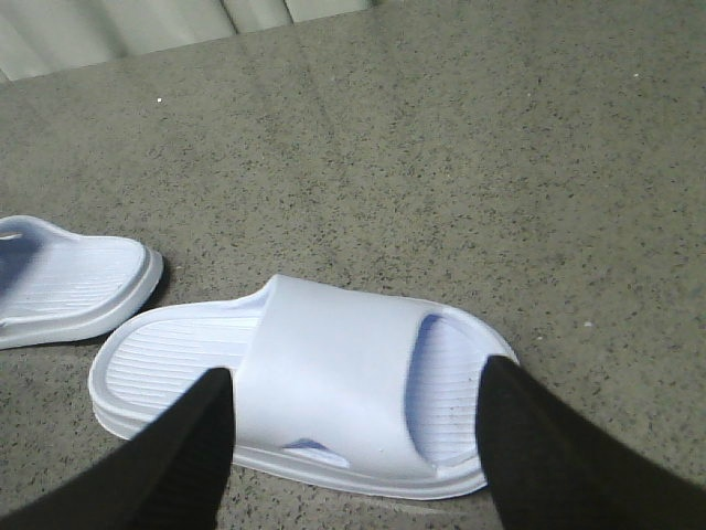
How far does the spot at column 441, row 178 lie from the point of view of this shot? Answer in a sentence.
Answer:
I'd estimate 37.7 centimeters.
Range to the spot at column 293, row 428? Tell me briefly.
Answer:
Estimated at 23.3 centimeters.
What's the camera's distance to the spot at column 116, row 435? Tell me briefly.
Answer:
Estimated at 30.1 centimeters.
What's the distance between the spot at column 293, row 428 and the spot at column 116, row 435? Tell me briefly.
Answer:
12.9 centimeters
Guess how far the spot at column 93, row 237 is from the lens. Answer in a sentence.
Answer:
I'd say 40.7 centimeters.
